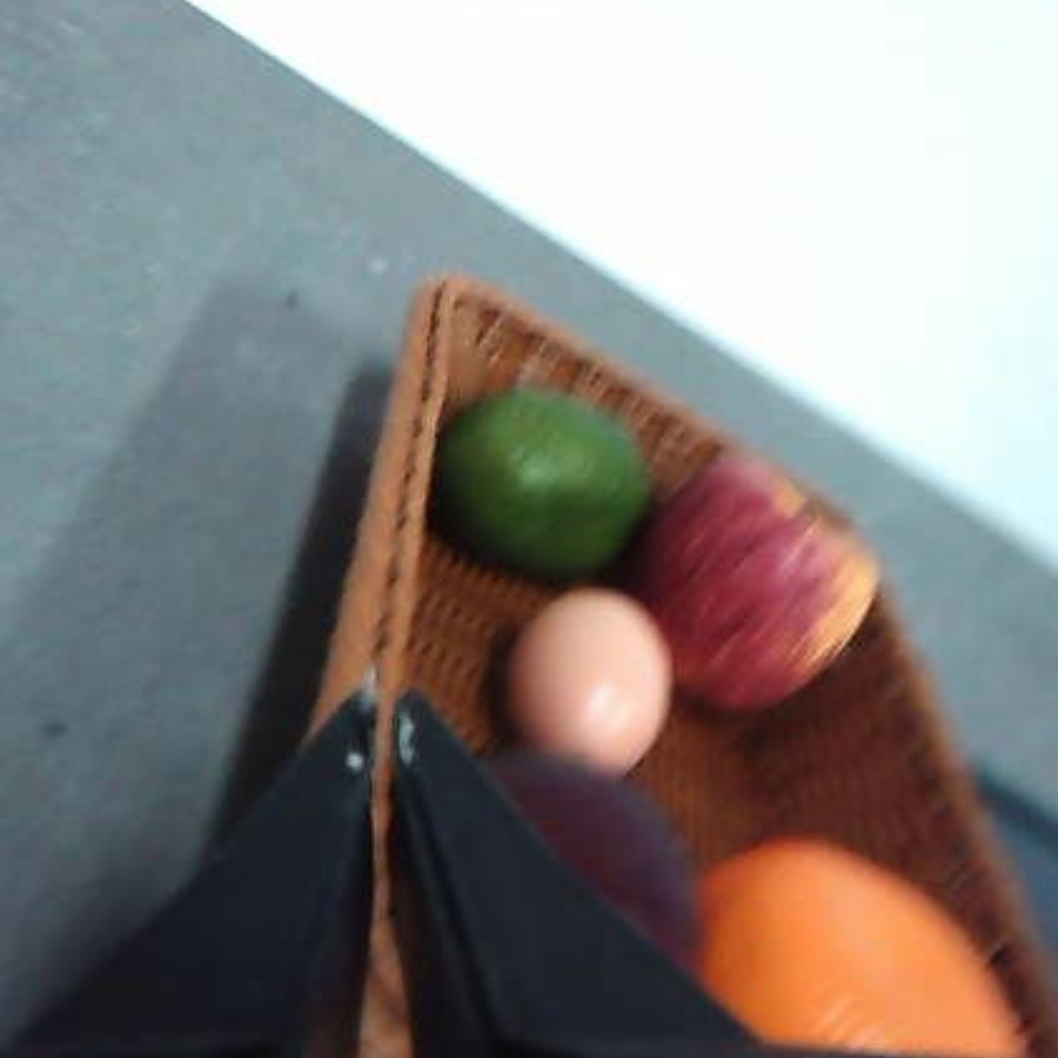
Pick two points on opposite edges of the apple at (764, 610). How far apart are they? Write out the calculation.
Actual size ~ 6.9 cm
Opposite edges: (655, 519), (828, 664)
Size in pixels = sqrt((828 - 655)**2 + (664 - 519)**2) = 226 px
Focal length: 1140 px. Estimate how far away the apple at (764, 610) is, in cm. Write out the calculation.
Distance from the camera = focal length * actual size / size in pixels = 1140 * 6.9 / 226 = 34.8 cm
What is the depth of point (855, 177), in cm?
69.8
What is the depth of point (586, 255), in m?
0.74
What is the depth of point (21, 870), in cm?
22.4
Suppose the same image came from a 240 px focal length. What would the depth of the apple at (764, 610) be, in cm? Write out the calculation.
Distance from the camera = focal length * actual size / size in pixels = 240 * 6.9 / 226 = 7.3 cm
